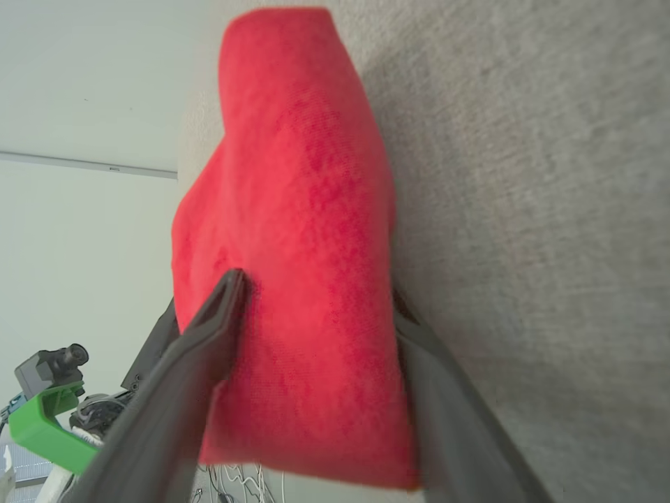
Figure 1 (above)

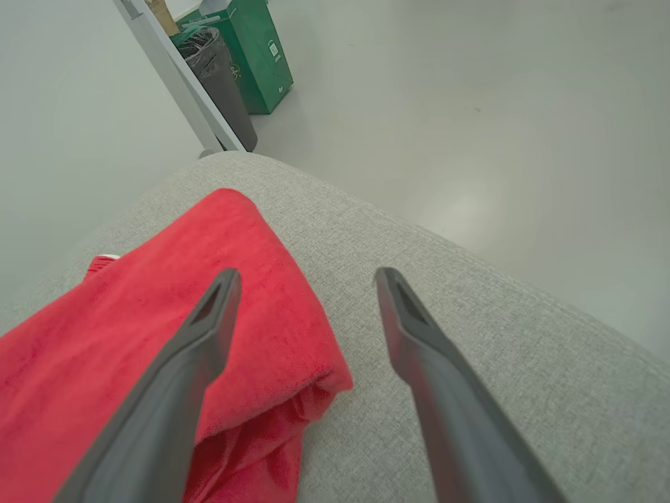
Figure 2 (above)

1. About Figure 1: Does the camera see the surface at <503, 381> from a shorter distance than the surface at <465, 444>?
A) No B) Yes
A
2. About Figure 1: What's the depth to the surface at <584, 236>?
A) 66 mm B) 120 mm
A
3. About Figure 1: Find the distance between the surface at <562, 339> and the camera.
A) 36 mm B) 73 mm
B
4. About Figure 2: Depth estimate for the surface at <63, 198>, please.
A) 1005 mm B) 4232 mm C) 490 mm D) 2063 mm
C
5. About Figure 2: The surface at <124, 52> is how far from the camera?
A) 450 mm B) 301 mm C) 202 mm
A
